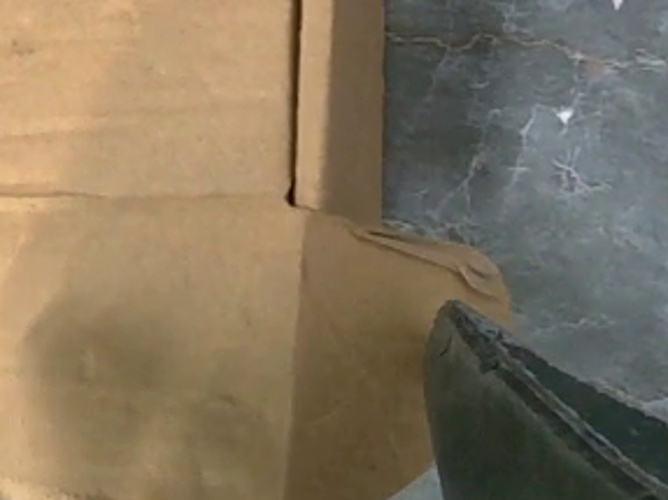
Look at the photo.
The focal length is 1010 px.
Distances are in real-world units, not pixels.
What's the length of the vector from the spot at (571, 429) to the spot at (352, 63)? Approx. 7.9 centimeters
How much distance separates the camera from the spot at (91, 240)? Approx. 15.7 centimeters
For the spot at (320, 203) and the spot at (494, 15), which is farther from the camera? The spot at (494, 15)
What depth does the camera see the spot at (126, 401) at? Approx. 15.3 centimeters
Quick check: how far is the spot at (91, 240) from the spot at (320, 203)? Approx. 3.7 centimeters
